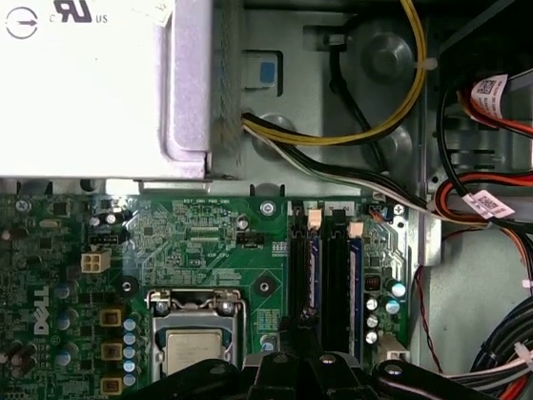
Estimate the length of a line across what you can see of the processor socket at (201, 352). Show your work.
Real size ≈ 3.2 cm
Edge pixels: (164, 352), (223, 352)
Apparent size = 223 - 164 = 59 px
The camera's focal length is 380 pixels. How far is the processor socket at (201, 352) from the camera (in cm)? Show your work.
Depth = focal length * real size / apparent size = 380 * 3.2 / 59 = 20.6 cm
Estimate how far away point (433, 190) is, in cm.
21.7
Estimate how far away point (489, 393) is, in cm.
16.3
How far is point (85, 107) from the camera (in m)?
0.066
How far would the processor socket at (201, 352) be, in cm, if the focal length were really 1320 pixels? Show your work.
Depth = focal length * real size / apparent size = 1320 * 3.2 / 59 = 71.6 cm
